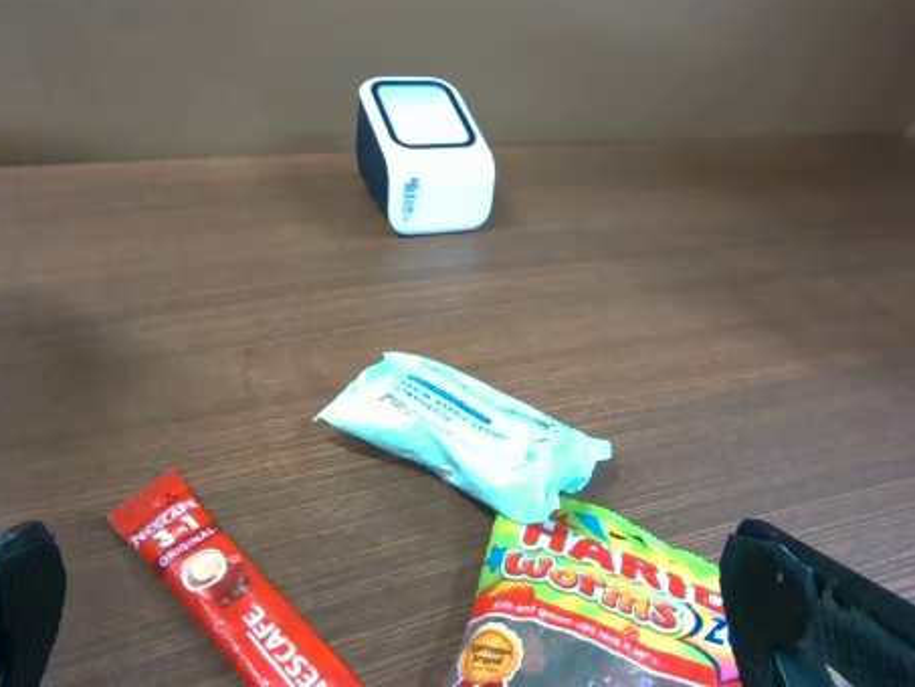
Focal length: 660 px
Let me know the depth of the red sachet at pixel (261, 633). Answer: 240 millimeters.
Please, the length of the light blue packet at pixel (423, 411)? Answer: 122 millimeters.
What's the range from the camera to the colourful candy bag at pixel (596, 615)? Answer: 240 millimeters.
